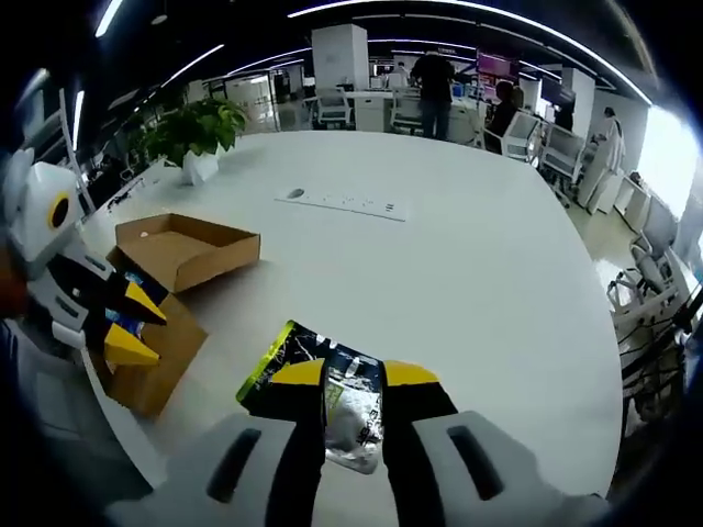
**how far apart the packet at <349, 408> and the potted plant at <192, 126>
Reply in plain English.**
That's roughly 78.8 cm.

**Could you estimate how far the packet at <349, 408> is from the camera? Reply in plain English.**
It's about 19.2 cm away.

**I want the one farther from the camera, the spot at <447, 143> or the flat power strip at <341, 201>. Reply in plain English.**
Looks like the spot at <447, 143>.

**What depth would a depth sensor at the camera report for the potted plant at <192, 126>? Reply in plain English.**
Looks like 49.0 cm.

